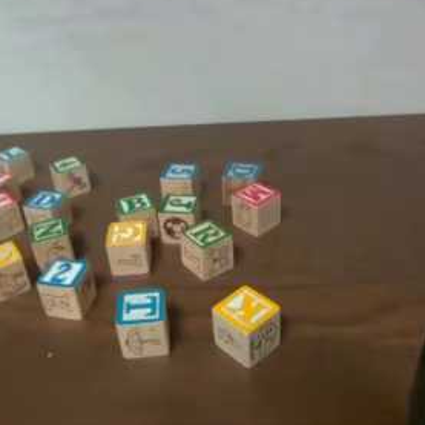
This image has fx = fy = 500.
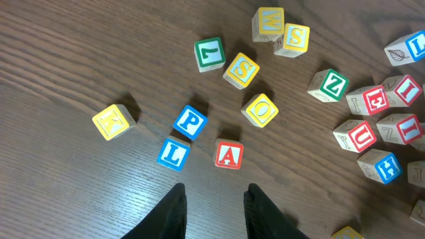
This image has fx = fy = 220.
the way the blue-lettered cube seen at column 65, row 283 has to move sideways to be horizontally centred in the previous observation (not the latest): right.
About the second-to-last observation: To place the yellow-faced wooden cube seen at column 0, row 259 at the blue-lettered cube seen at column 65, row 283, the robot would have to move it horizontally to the right in the image.
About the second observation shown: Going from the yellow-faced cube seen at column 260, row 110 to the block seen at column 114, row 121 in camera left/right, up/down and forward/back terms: 6 inches left, 1 inch down and 1 inch back.
